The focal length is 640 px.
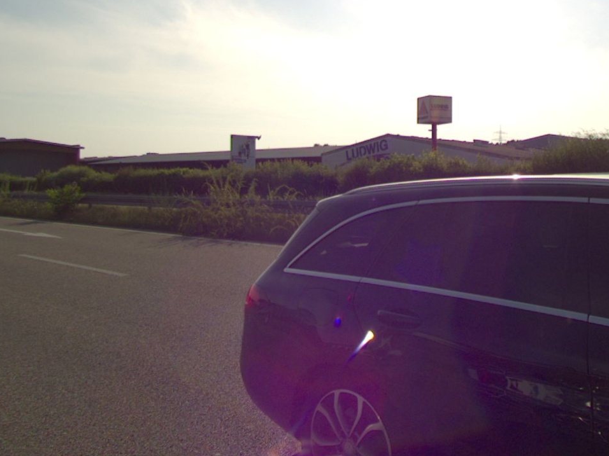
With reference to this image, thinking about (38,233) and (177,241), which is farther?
(38,233)

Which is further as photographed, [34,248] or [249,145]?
[249,145]

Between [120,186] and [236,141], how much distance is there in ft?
41.4

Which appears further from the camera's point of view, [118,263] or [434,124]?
[434,124]

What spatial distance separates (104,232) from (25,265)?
6.23 m

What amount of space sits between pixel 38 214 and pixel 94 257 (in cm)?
1273

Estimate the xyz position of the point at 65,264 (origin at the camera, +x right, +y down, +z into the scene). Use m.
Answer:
(-3.94, 0.56, 11.24)

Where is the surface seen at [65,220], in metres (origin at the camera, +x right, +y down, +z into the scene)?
(-7.62, -0.32, 21.57)

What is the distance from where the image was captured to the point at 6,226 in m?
20.7

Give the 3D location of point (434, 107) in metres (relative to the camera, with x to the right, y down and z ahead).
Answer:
(10.06, -9.05, 47.56)

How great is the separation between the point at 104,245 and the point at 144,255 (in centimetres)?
254

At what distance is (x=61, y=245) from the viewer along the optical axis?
47.8 feet

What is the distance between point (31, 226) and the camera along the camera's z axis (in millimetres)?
20210

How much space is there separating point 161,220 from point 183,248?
5257 mm

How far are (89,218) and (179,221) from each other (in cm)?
453

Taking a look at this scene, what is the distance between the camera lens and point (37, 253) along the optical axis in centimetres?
1323

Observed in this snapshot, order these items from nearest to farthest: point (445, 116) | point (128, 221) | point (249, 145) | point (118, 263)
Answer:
point (118, 263) < point (128, 221) < point (445, 116) < point (249, 145)

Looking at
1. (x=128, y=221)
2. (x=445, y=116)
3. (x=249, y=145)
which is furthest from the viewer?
(x=249, y=145)

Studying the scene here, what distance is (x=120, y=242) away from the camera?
1445 centimetres

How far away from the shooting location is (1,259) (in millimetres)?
12016

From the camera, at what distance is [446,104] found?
47.9 m

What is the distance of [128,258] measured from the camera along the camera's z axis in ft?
39.4

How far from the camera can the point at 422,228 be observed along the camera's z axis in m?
3.78
